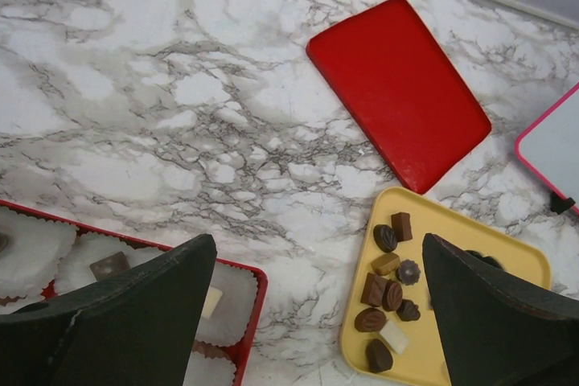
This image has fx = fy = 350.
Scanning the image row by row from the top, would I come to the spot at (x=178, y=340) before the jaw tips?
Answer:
no
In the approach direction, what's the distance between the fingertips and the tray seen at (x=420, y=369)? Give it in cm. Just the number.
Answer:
2.5
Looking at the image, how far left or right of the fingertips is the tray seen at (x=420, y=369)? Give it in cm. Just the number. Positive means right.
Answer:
+10.9
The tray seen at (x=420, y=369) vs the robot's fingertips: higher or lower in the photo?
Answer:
lower
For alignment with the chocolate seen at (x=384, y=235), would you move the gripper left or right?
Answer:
right
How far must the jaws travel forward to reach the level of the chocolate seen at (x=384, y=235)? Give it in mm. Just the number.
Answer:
149
